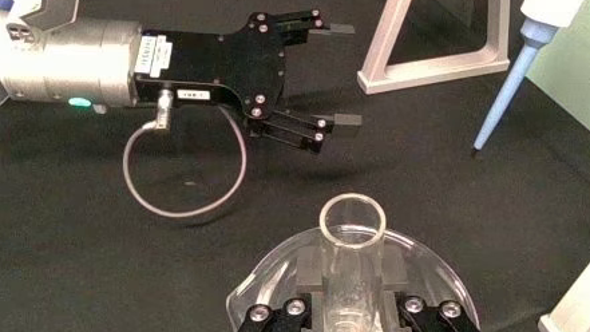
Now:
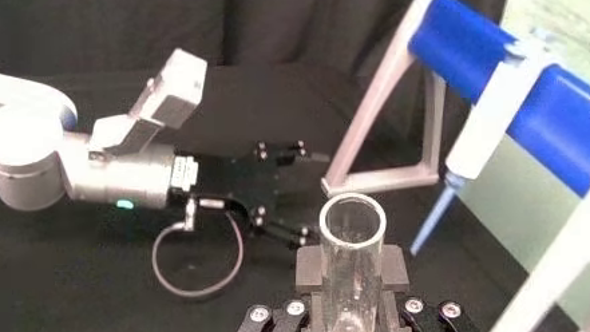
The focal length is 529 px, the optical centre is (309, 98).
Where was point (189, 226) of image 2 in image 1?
[162, 125]
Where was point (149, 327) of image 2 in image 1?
[132, 257]
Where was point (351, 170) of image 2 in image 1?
[392, 60]
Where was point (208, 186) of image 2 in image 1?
[185, 72]
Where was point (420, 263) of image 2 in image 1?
[490, 165]
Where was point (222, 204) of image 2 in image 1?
[208, 95]
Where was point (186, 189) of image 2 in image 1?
[155, 75]
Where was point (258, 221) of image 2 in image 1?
[256, 113]
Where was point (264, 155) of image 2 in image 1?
[264, 29]
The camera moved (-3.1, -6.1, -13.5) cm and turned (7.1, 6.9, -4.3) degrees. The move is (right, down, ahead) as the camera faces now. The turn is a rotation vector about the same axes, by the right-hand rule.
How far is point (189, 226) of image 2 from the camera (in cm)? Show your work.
Same point in image 1: (162, 125)
Lens distortion: small
With the camera's turn undone = (162, 125) rotated by (-7.1, -6.9, 4.3) degrees = (84, 180)
Disparity in x = 84 - 189 = -105 px
Pixels from centre = 84 - 309 = -225 px
Depth = (focal length * move right - pixels from centre * move ahead) / disparity = (529 * (-3.1) - (-225) * (-13.5)) / (-105) = (-1639.9 - 3037.5) / (-105) = -4677.4 / (-105) = 44.5 cm
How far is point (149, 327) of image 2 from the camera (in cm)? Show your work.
Same point in image 1: (132, 257)
Lens distortion: small
With the camera's turn undone = (132, 257) rotated by (-7.1, -6.9, 4.3) degrees = (32, 324)
Disparity in x = 32 - 149 = -117 px
Pixels from centre = 32 - 309 = -277 px
Depth = (focal length * move right - pixels from centre * move ahead) / disparity = (529 * (-3.1) - (-277) * (-13.5)) / (-117) = (-1639.9 - 3739.5) / (-117) = -5379.4 / (-117) = 46.0 cm
